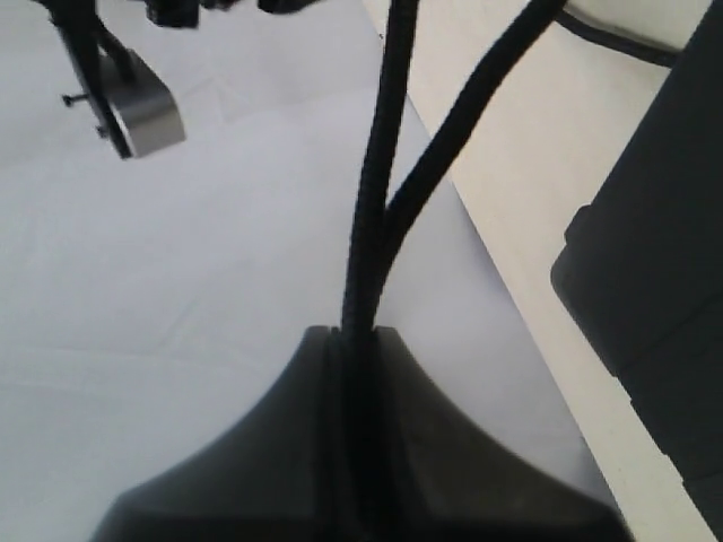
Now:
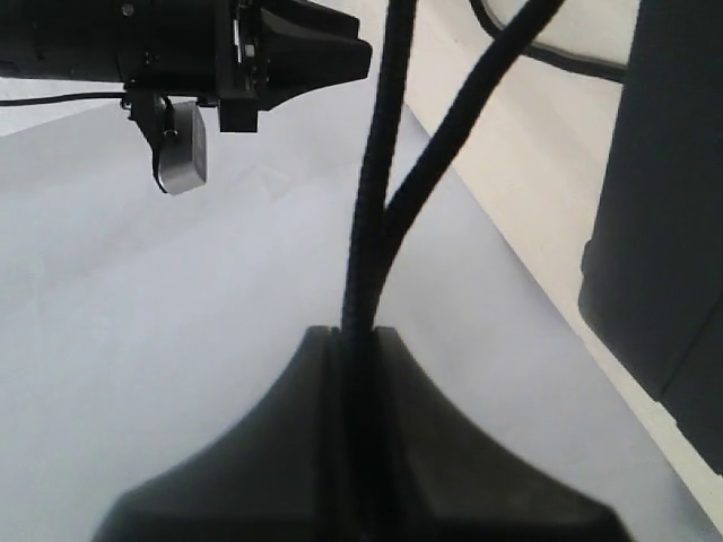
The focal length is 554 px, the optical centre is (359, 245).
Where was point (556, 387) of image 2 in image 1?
[490, 353]
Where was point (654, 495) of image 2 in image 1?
[565, 463]
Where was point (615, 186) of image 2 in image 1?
[643, 155]
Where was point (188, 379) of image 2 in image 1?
[110, 298]
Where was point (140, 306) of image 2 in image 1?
[63, 212]
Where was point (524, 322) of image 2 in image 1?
[470, 286]
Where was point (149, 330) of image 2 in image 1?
[71, 240]
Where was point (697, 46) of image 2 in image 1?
out of view
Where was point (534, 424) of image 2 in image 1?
[465, 385]
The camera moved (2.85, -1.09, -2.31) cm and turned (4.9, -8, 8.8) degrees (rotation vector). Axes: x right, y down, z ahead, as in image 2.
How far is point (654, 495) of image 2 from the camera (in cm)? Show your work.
Same point in image 1: (565, 463)
Lens distortion: small
Corrected for the turn = (565, 463) rotated by (-4.9, 8, -8.8) degrees = (708, 493)
Disparity in x = 708 - 654 = 54 px
Pixels from centre = 708 - 359 = 349 px
Depth = (focal length * move right - pixels from centre * move ahead) / disparity = (554 * 2.85 - 349 * (-2.31)) / 54 = (1578.9 - (-806.19)) / 54 = 2385.09 / 54 = 44.2 cm
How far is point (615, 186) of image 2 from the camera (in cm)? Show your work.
Same point in image 1: (643, 155)
Lens distortion: small
Corrected for the turn = (643, 155) rotated by (-4.9, 8, -8.8) degrees = (728, 146)
Disparity in x = 728 - 615 = 113 px
Pixels from centre = 728 - 359 = 369 px
Depth = (focal length * move right - pixels from centre * move ahead) / disparity = (554 * 2.85 - 369 * (-2.31)) / 113 = (1578.9 - (-852.39)) / 113 = 2431.29 / 113 = 21.5 cm
